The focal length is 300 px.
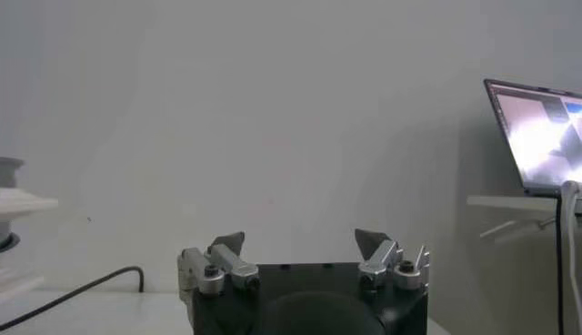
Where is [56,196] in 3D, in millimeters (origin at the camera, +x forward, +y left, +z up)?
(539, 429, -42)

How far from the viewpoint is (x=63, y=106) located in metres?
0.551

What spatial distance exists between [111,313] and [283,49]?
56.0cm

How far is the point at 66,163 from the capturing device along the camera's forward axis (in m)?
0.548

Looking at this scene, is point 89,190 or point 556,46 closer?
point 89,190

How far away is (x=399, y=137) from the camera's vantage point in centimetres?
65.4

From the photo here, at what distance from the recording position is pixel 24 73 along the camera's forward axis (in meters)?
0.544

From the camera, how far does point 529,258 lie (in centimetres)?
69.0

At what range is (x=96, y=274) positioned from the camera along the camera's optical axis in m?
0.538

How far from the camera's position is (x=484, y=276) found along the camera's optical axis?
0.670 m

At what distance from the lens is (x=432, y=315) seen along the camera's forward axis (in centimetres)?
64.4

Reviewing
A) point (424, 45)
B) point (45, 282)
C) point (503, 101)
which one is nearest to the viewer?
point (45, 282)

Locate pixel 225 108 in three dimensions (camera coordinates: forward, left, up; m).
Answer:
(0.595, 0.133, 0.127)

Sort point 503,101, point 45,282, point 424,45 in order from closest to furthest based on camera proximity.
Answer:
point 45,282 < point 503,101 < point 424,45

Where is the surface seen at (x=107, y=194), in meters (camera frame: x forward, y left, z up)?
(0.551, 0.343, -0.040)

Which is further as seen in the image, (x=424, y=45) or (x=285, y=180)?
(x=424, y=45)

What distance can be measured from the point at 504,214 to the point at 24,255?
0.945 meters

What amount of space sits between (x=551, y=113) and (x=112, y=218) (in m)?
0.915

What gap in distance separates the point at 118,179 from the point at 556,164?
2.738 ft

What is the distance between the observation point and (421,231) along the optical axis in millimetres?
650

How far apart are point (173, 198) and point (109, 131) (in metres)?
0.173

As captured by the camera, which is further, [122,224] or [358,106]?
[358,106]

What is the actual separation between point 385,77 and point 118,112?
548 millimetres
